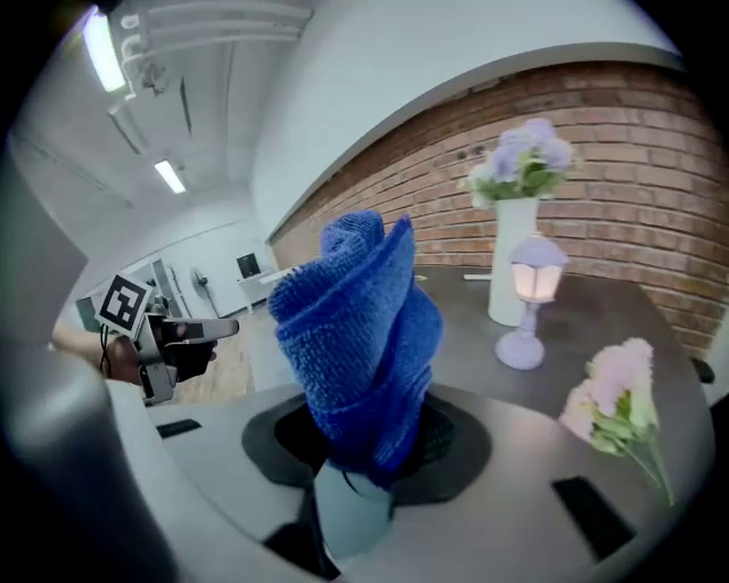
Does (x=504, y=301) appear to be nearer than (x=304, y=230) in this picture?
Yes

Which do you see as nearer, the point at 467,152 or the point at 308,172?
the point at 467,152

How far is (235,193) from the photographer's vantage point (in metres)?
3.009

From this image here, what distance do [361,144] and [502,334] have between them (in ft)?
3.113

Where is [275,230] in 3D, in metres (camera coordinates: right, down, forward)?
(-1.531, -1.020, 2.517)

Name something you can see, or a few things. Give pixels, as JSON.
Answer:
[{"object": "cloth", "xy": [358, 323]}]

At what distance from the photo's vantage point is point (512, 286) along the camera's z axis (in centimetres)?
26.3

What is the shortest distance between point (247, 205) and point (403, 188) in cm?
417.0

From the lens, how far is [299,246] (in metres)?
2.130

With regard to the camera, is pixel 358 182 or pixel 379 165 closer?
pixel 379 165

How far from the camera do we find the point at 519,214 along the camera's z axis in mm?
215

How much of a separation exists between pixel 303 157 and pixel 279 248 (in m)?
2.371

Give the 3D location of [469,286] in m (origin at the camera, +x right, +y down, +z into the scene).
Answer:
(0.311, -0.021, 0.489)

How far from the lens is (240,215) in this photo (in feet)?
10.498

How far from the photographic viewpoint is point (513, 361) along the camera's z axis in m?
0.204

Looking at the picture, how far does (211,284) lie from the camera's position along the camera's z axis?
3036 millimetres

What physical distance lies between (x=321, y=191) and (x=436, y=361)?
145.7cm

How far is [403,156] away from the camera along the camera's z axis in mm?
660
